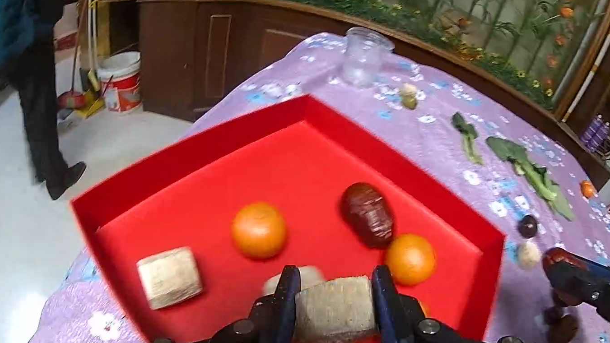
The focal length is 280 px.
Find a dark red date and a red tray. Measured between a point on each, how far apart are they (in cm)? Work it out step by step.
Dark red date: pixel (367, 213), depth ~ 19.2 cm
Red tray: pixel (201, 149), depth ~ 18.6 cm
Difference across the image ~ 13.0 cm
Depth difference = 19.2 - 18.6 = 0.6 cm
Total distance = sqrt(difference across the image**2 + depth difference**2) = sqrt(13.0**2 + 0.6**2) = 13.0 cm
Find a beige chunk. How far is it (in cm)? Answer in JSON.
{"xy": [170, 278], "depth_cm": 11.5}
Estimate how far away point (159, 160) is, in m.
0.156
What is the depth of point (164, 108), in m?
1.351
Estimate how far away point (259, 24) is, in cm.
113.7
